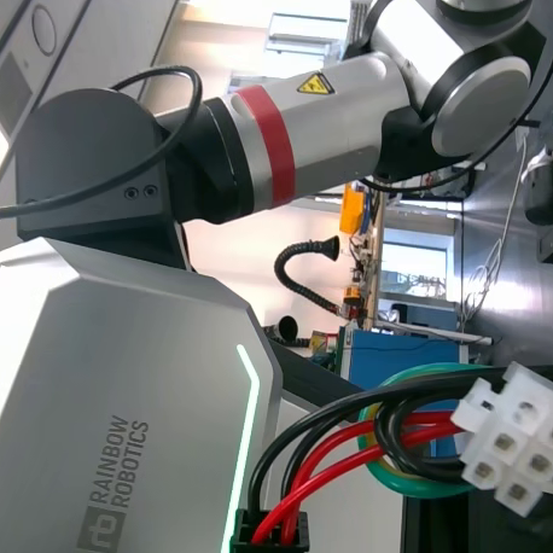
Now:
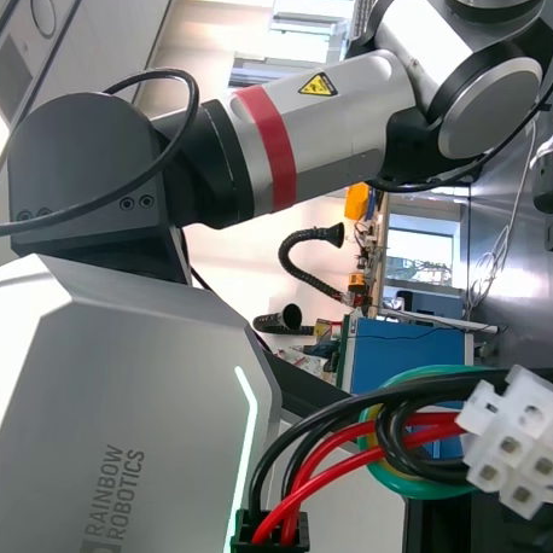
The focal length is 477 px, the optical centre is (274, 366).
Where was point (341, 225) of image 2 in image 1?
[336, 238]
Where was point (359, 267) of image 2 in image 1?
[354, 280]
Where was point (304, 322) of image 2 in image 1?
[300, 335]
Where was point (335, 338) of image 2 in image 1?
[330, 350]
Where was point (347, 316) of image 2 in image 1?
[342, 328]
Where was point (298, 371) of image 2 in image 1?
[298, 357]
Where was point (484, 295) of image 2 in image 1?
[478, 307]
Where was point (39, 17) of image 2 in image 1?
[40, 36]
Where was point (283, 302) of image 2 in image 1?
[279, 314]
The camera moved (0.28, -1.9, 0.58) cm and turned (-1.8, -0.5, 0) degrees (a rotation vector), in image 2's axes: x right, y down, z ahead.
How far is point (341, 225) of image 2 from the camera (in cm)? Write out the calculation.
Same point in image 1: (336, 238)
Lens distortion: small
Without the rotation = (336, 238) rotated by (1.8, 0.5, 0) degrees = (341, 222)
Disparity in y = 222 − 225 = -3 px, too small to triangulate
Depth by eye ≈ 303.2 cm
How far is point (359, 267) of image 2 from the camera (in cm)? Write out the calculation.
Same point in image 1: (354, 280)
Lens distortion: small
Without the rotation = (354, 280) rotated by (1.8, 0.5, 0) degrees = (359, 264)
Disparity in y = 264 − 267 = -3 px, too small to triangulate
Depth by eye ≈ 323.0 cm
